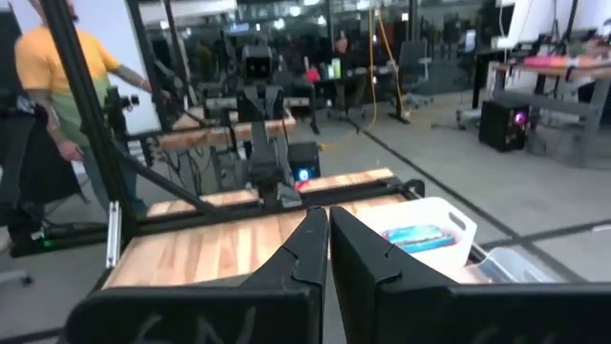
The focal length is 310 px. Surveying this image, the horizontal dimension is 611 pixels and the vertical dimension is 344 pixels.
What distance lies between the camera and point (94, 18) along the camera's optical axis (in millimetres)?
3076

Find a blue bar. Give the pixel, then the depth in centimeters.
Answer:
(415, 235), 63.9 centimeters

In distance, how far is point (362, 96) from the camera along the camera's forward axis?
4.684 meters

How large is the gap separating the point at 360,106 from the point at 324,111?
599mm

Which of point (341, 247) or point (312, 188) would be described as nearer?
point (341, 247)

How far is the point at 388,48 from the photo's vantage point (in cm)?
458.7

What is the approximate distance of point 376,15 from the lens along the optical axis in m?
4.484

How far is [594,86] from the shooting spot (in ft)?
8.484

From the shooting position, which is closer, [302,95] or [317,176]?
[302,95]

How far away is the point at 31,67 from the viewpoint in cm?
150.9

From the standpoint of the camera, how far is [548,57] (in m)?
3.031

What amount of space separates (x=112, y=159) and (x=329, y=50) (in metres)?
4.278

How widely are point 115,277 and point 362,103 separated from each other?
4611 millimetres

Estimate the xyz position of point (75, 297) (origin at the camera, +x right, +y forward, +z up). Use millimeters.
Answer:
(-1333, 1796, -751)

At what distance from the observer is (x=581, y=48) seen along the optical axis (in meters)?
2.857

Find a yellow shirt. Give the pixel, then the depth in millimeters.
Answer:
[48,77], 1546 millimeters

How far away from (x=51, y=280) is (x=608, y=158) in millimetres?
4635

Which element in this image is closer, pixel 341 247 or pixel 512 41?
pixel 341 247

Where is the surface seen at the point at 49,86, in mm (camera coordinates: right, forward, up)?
(-1293, 1558, 421)
